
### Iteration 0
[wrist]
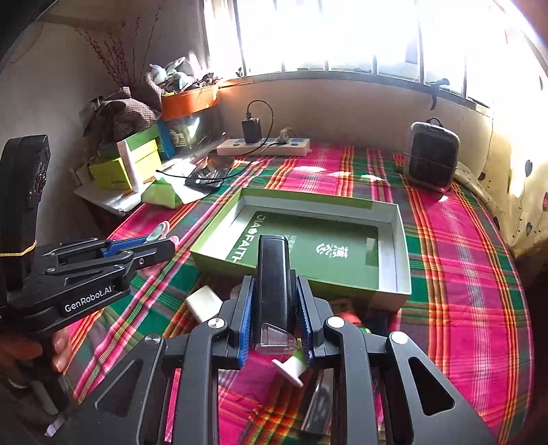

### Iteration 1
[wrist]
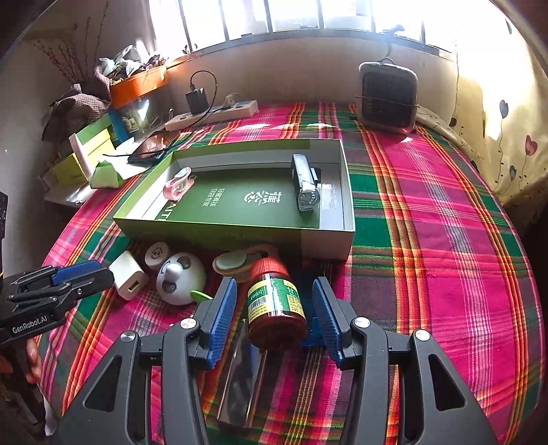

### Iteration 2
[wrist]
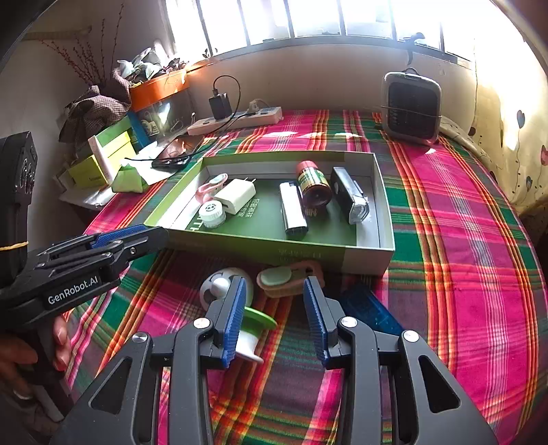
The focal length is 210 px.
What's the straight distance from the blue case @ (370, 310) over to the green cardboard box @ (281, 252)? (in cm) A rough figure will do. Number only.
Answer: 8
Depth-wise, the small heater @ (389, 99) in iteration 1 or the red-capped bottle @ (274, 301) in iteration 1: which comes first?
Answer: red-capped bottle
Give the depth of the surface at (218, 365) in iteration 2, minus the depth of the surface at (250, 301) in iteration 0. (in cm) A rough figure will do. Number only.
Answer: -3
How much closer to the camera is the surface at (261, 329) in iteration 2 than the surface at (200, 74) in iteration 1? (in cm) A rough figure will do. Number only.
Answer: 38
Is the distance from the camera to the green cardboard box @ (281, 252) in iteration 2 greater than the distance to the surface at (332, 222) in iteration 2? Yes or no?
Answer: no
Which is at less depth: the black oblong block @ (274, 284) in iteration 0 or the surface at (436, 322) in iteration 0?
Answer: black oblong block @ (274, 284) in iteration 0
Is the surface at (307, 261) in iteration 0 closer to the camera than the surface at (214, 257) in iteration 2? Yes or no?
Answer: no
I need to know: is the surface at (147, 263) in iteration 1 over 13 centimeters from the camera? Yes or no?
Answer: yes
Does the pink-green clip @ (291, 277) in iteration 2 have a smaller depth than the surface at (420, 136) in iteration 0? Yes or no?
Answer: yes
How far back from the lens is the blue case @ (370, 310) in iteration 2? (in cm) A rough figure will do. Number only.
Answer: 13
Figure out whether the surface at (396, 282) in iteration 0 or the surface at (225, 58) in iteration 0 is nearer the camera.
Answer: surface at (396, 282) in iteration 0
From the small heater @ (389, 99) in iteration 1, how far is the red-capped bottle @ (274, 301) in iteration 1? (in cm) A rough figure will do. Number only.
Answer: 37
